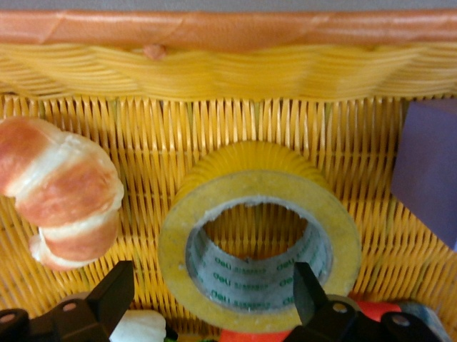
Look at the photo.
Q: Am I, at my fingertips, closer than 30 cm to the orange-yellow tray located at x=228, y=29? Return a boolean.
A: True
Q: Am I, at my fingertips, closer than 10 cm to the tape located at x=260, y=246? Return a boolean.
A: True
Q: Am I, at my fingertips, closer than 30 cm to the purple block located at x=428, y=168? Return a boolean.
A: True
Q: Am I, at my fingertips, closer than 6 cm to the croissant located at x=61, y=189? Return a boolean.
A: False
